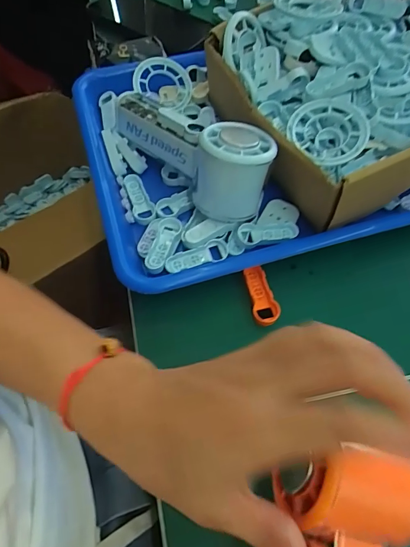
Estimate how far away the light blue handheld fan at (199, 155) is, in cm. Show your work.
Edges: (116, 108), (276, 155)
Physical size ≈ 13.7 cm
Size in the image = √((276 - 116)² + (155 - 108)²) = 167 px
Focal length ≈ 380 px
Distance from the camera = focal length × physical size / size in the image = 380 × 13.7 / 167 = 31.2 cm
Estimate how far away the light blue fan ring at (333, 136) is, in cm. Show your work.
Edges: (286, 132), (370, 132)
Physical size ≈ 6.2 cm
Size in the image = 370 - 286 = 84 px
Distance from the camera = focal length × physical size / size in the image = 380 × 6.2 / 84 = 28.0 cm
